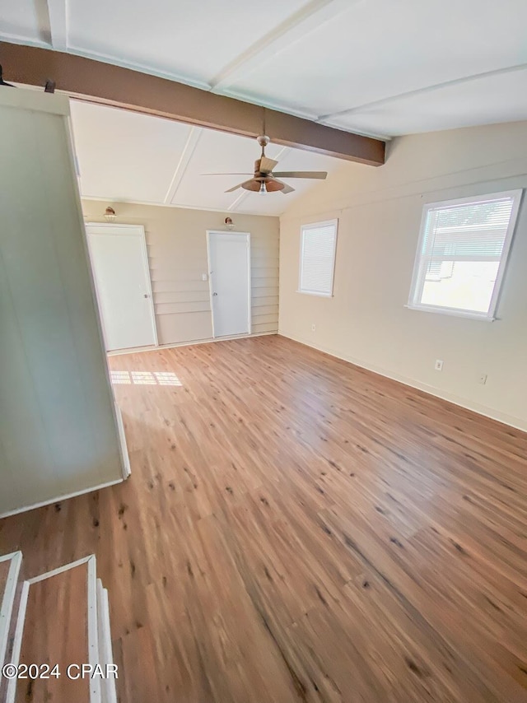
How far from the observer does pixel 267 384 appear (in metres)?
3.70

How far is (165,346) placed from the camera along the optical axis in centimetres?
529

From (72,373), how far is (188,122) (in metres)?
2.35

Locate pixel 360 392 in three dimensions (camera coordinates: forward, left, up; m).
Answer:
(3.50, -1.20, -0.51)

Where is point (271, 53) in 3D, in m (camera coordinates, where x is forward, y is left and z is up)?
(1.83, -0.05, 1.93)

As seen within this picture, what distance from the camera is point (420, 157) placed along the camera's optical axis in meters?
3.19

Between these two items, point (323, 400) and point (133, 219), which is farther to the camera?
point (133, 219)

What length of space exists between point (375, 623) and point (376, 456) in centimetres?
122

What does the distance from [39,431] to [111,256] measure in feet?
11.8

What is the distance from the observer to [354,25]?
58.7 inches

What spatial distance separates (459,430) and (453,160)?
2759 millimetres

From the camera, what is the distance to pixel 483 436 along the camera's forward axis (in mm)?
2605

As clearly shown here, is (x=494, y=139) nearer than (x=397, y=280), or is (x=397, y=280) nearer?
(x=494, y=139)

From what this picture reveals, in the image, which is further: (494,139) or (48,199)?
(494,139)

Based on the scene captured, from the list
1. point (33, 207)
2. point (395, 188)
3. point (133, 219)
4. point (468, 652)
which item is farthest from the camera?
point (133, 219)

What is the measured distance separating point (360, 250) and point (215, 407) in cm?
299

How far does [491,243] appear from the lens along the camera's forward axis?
274 centimetres

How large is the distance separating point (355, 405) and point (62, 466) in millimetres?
2707

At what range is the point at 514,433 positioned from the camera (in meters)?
2.67

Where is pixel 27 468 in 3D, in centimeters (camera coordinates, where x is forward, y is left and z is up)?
(176, 148, -73)

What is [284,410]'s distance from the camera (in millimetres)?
3055

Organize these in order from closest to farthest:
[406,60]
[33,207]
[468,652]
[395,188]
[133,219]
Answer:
[468,652]
[33,207]
[406,60]
[395,188]
[133,219]

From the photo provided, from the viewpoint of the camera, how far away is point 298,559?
4.91 ft
